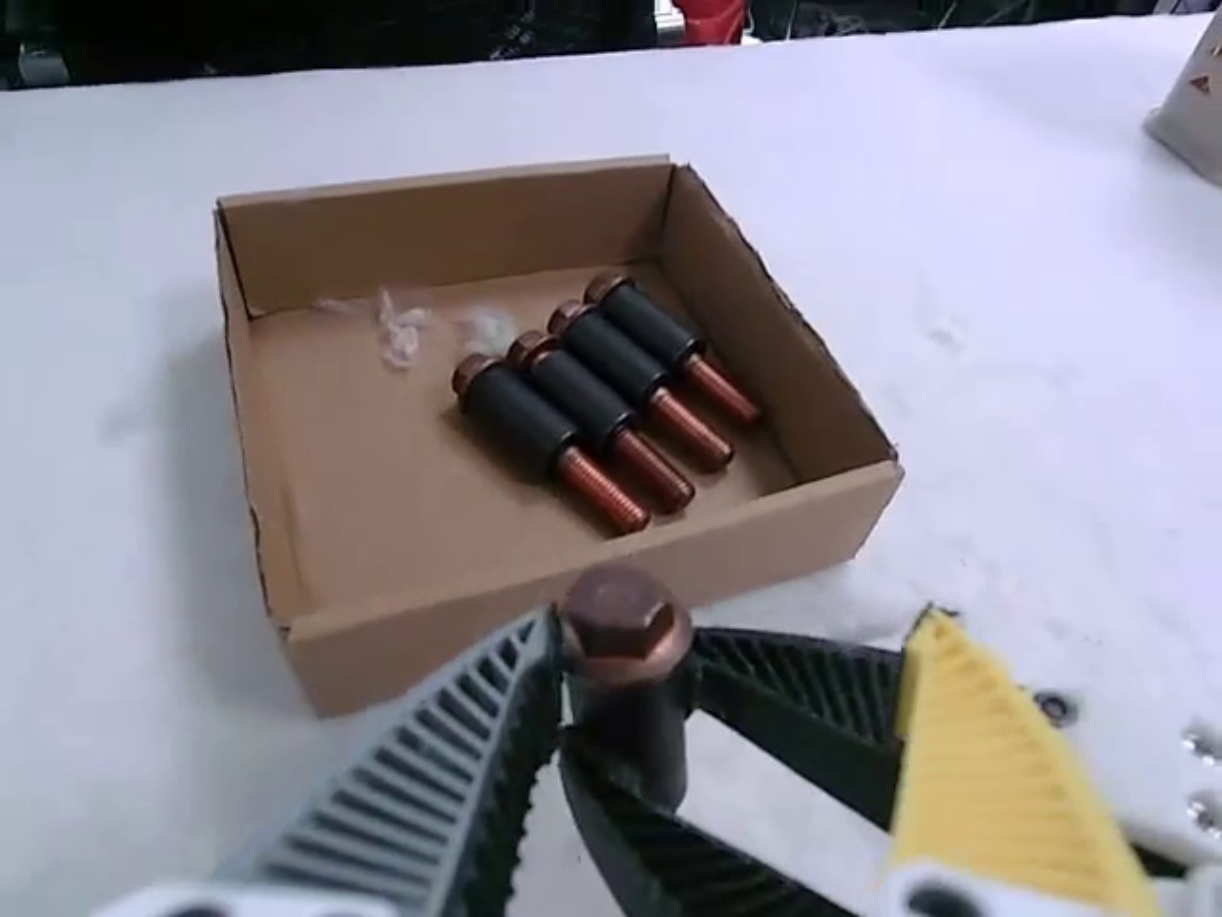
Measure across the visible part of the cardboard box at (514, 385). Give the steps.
True size: about 16.3 cm
Endpoints: (244, 468), (789, 303)
Size in the image = sqrt((789 - 244)^2 + (468 - 303)^2) = 569 px
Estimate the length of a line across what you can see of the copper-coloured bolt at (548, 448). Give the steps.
True size: about 1.8 cm
Endpoints: (531, 468), (570, 423)
Size in the image = sqrt((570 - 531)^2 + (468 - 423)^2) = 60 px
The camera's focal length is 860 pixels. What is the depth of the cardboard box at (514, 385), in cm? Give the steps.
Distance = focal length * true size / size in the image = 860 * 16.3 / 569 = 24.6 cm
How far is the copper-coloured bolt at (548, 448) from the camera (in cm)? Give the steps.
Distance = focal length * true size / size in the image = 860 * 1.8 / 60 = 25.8 cm
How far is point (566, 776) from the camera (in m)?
0.13
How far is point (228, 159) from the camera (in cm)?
37.1
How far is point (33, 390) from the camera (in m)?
0.27
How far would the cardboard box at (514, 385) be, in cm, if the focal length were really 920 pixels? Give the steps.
Distance = focal length * true size / size in the image = 920 * 16.3 / 569 = 26.4 cm
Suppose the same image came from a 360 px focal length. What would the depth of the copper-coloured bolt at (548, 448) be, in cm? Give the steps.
Distance = focal length * true size / size in the image = 360 * 1.8 / 60 = 10.8 cm
